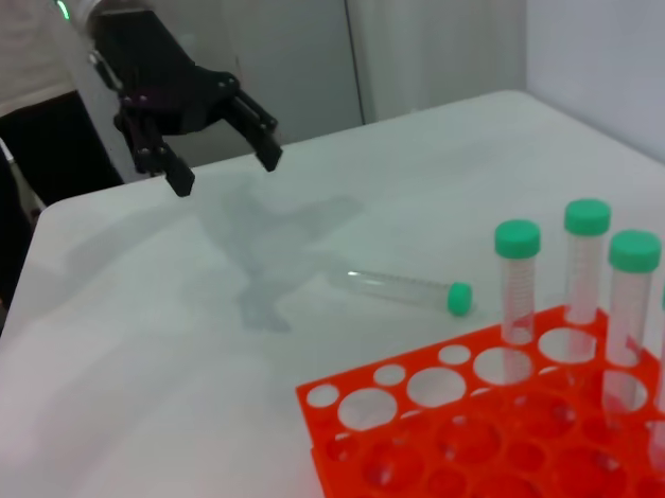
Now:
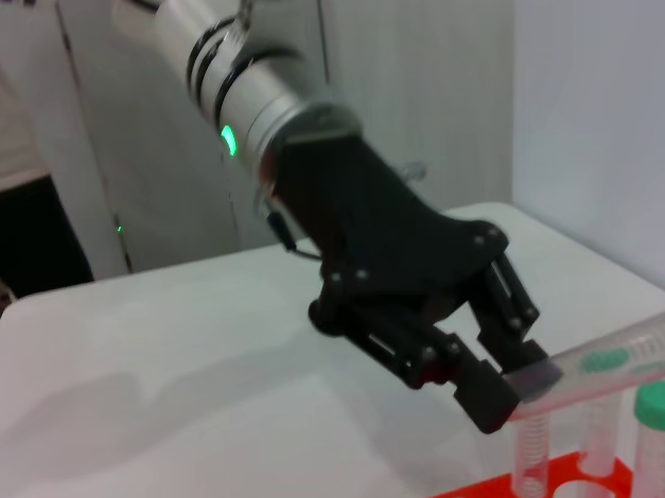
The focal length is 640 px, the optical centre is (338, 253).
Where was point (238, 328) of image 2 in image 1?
[257, 220]
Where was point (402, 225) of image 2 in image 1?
moved
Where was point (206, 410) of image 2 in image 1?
[231, 291]
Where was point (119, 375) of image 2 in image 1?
[150, 264]
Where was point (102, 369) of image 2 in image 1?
[135, 259]
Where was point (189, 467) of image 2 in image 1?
[218, 338]
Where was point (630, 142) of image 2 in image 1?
[640, 20]
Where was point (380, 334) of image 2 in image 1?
moved
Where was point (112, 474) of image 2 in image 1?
[151, 345]
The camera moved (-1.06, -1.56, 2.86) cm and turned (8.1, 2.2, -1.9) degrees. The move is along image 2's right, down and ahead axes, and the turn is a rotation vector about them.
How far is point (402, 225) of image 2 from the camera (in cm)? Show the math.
Same point in image 1: it moved, so can't triangulate
Depth by eye: about 26.9 cm
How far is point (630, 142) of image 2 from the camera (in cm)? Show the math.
Same point in image 1: (640, 20)
Lens distortion: small
With the camera's turn undone = (640, 20) rotated by (-8.1, -2.2, 1.9) degrees = (605, 130)
Shift in x = 605 - 630 = -25 px
Pixels from centre = 605 - 338 = 267 px
Depth = (focal length * move right - pixels from centre * move ahead) / shift = (640 * (-1.06) - 267 * 2.86) / (-25) = (-678.4 - 763.62) / (-25) = -1442.02 / (-25) = 57.7 cm
